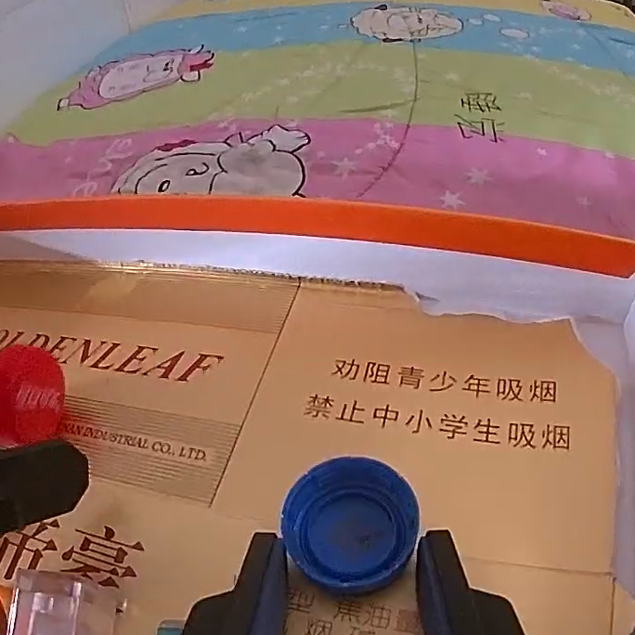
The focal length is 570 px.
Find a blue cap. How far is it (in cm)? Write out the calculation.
Position in the image: (351, 522)
Edges: (304, 575), (397, 473)
Span in pixels = √((397 − 304)² + (575 − 473)²) = 138 px
True span ≈ 3.0 cm
Distance = focal length × true span ÷ span in pixels = 570 × 3.0 ÷ 138 = 12.4 cm
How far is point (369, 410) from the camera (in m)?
0.155
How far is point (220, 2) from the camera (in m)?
0.464
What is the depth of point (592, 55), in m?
0.328
